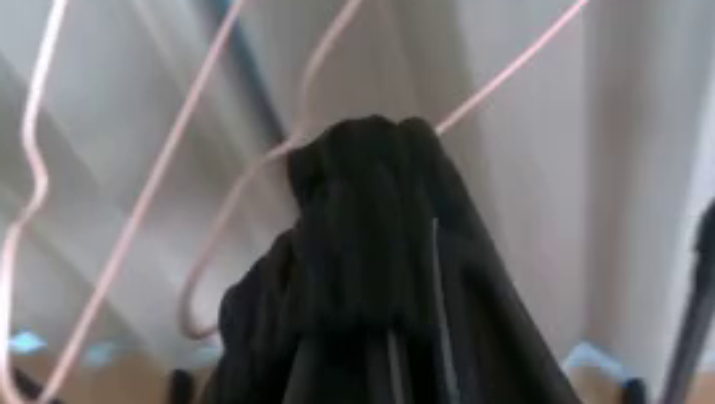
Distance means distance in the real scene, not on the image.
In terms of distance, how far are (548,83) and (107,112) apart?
43.1 centimetres

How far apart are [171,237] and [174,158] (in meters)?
0.19

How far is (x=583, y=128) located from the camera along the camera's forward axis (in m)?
0.89

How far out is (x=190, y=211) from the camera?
1.03m

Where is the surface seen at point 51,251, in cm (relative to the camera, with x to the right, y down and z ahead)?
(-40.6, 6.7, 114.2)

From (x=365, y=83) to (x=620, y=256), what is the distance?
0.40m

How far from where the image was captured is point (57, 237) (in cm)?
110.8

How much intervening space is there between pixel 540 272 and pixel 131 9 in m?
0.62

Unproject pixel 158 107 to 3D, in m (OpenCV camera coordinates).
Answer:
(-0.197, -0.091, 0.869)

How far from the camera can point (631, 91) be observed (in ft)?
2.56

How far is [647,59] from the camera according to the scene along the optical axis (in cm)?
73.4

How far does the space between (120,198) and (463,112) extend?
0.44m

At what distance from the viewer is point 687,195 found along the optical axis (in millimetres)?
843

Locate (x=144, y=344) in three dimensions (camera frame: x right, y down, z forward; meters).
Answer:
(-0.340, 0.230, 1.371)

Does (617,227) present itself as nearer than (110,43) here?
No

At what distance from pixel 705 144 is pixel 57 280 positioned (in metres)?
0.86

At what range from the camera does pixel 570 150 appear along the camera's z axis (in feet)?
3.00

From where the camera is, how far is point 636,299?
3.571 ft

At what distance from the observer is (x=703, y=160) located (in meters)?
0.80
